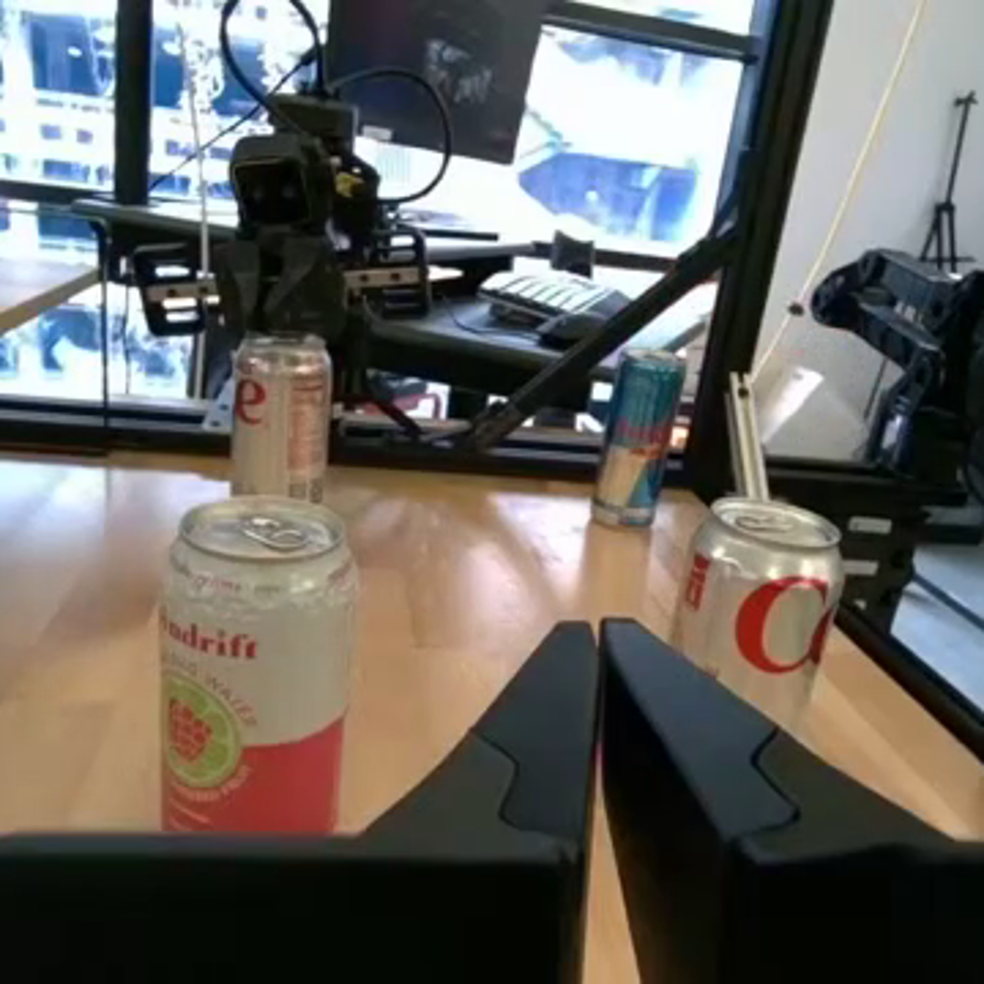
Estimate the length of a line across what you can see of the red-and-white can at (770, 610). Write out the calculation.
Real size ≈ 6.0 cm
Endpoints: (684, 584), (828, 628)
Apparent size = √((828 - 684)² + (628 - 584)²) = 151 px
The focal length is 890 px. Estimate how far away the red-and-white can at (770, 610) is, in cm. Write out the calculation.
Distance from the camera = focal length × real size / apparent size = 890 × 6.0 / 151 = 35.4 cm
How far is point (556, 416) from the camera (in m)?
0.907
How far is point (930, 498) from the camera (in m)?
0.852
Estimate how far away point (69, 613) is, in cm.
45.8
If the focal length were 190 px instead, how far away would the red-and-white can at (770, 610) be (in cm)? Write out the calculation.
Distance from the camera = focal length × real size / apparent size = 190 × 6.0 / 151 = 7.5 cm
